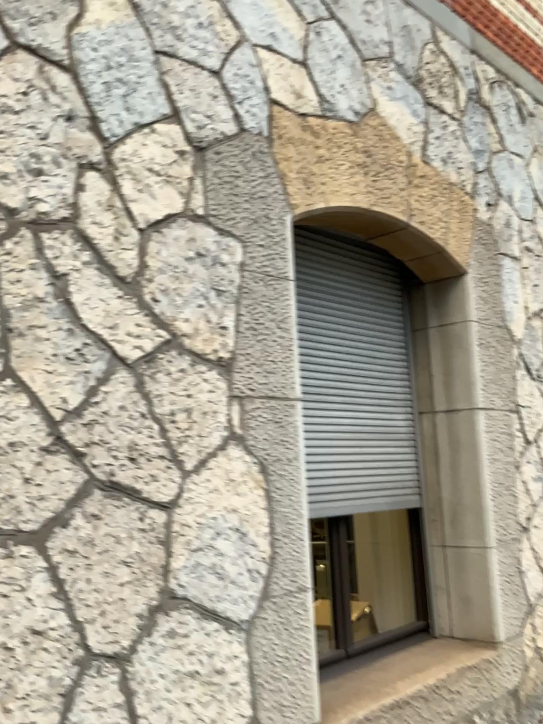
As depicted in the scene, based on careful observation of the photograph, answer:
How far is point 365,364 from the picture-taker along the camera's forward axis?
3.66 metres

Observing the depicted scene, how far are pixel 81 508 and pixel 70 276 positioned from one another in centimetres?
64

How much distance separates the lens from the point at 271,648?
8.08 ft

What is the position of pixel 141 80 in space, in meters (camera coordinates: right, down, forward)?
(-0.41, -0.89, 2.37)

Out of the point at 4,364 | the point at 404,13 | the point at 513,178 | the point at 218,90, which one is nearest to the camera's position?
the point at 4,364

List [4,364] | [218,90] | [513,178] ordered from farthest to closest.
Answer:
[513,178], [218,90], [4,364]

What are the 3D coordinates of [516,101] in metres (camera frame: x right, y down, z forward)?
(1.55, -1.65, 4.65)

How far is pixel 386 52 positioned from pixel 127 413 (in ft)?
7.65

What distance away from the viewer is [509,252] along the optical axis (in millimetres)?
4268

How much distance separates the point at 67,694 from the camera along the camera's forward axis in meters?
1.91

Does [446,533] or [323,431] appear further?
[446,533]

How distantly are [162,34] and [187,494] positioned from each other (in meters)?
1.51

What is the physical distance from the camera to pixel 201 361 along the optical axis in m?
2.41

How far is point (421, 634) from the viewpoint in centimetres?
377

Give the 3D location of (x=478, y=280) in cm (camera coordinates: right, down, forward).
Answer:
(109, -43, 389)

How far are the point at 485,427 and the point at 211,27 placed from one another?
2287mm

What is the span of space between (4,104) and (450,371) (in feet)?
8.25

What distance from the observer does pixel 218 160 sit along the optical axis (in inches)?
103

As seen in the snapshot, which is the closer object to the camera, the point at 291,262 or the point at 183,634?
the point at 183,634

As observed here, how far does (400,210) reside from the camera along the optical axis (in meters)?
3.40

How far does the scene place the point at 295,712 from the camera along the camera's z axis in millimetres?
2504

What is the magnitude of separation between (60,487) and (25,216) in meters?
0.73

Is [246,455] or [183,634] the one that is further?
[246,455]
